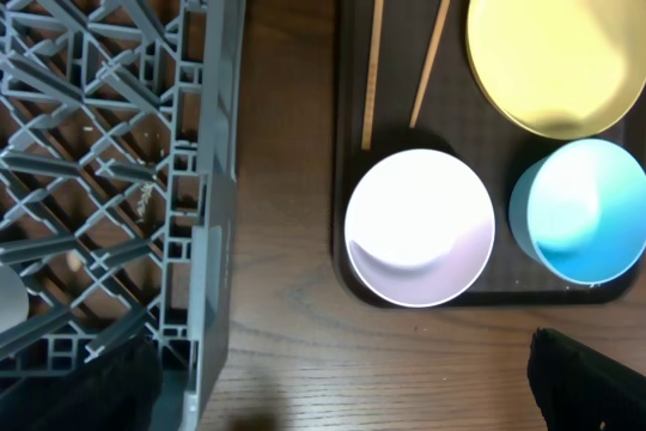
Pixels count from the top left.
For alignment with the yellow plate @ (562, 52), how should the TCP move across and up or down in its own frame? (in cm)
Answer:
Shift 20.9cm to the right and 5.2cm up.
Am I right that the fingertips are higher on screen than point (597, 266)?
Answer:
No.
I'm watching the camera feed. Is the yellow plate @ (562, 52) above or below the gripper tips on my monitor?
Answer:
In the photo, the yellow plate @ (562, 52) is above the gripper tips.
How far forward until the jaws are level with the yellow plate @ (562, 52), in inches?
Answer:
Approximately 12.5in.
